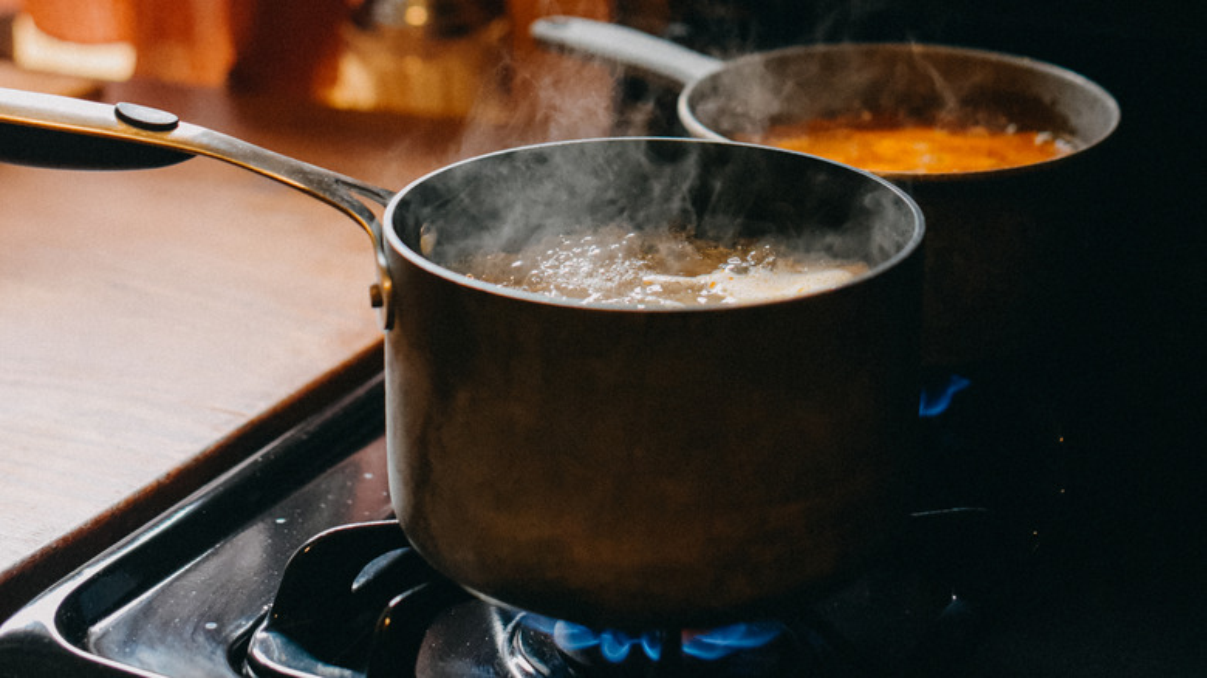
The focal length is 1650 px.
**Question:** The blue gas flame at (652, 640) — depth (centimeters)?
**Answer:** ~55.4cm

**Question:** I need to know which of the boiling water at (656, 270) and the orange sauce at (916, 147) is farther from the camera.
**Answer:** The orange sauce

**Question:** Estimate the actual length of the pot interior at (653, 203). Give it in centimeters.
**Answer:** ~18.1cm

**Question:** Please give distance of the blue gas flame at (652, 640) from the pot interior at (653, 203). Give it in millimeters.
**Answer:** ~156mm

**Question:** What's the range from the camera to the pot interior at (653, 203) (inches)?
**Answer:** ~23.6in

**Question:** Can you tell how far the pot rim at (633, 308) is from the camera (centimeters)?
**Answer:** ~44.8cm

